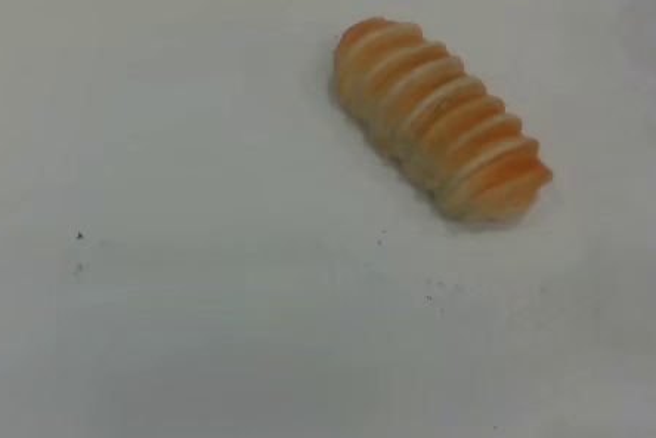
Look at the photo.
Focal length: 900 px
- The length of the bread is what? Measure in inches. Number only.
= 5.8
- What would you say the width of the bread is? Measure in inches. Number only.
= 2.4
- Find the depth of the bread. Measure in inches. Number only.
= 19.0
